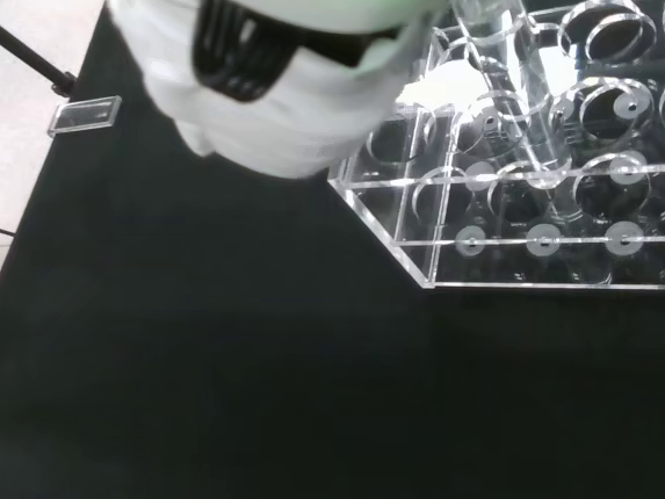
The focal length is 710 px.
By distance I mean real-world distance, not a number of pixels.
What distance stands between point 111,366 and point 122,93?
5.98 inches

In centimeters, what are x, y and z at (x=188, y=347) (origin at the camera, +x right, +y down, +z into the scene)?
(-5.7, 3.9, 28.2)

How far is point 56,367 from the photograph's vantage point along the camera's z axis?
309 mm

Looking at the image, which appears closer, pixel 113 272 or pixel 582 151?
pixel 582 151

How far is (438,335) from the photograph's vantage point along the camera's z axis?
23.6 cm

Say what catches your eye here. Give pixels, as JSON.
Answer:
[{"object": "clear test tube", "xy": [520, 87]}]

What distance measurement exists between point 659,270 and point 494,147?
7.1 cm

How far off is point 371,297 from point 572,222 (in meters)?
0.07

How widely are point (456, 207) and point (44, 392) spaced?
0.19 meters

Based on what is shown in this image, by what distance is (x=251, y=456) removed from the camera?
0.25m

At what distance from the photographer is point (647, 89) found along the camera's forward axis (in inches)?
9.02

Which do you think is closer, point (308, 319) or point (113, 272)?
point (308, 319)

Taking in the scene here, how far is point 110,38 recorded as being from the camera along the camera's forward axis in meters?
0.40

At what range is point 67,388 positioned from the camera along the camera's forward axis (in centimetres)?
30.1

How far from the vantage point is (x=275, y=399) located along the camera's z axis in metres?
0.25

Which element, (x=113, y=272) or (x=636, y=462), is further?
(x=113, y=272)

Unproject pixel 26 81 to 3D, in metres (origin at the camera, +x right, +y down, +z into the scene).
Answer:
(-0.811, -0.445, 1.903)

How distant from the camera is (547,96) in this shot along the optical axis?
200 millimetres
